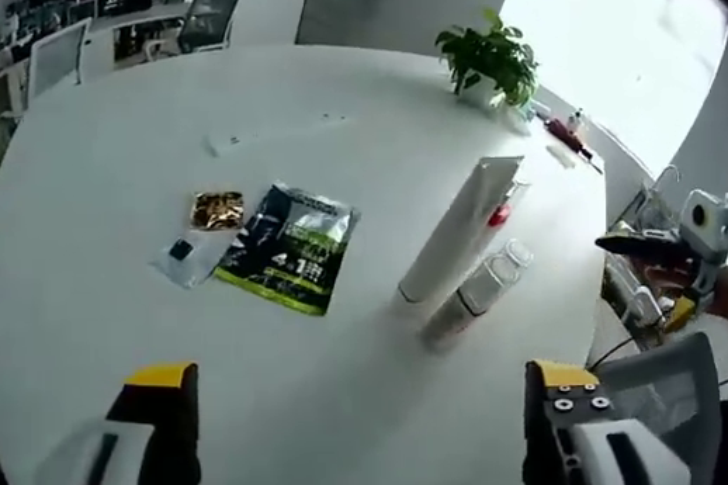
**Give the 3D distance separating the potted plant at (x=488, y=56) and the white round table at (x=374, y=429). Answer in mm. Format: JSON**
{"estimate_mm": 989}

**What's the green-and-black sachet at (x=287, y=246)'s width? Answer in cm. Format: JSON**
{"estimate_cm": 11.4}

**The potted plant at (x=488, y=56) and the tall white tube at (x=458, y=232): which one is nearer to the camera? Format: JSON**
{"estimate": "tall white tube"}

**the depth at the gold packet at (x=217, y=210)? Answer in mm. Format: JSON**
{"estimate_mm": 313}

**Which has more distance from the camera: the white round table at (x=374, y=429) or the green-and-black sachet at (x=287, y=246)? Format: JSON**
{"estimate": "green-and-black sachet"}

